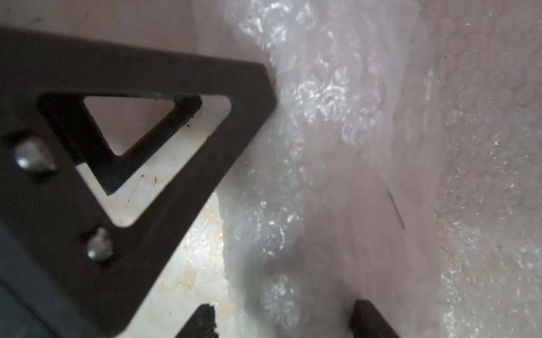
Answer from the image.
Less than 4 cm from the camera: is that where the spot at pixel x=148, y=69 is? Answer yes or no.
No
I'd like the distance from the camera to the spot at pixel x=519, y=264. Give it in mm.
150 mm
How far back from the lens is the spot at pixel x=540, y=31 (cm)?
14.1 cm
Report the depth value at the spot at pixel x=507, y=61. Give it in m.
0.144 m
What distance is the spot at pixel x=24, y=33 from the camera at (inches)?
2.0 in
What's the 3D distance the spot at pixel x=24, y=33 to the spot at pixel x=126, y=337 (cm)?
22.6 cm
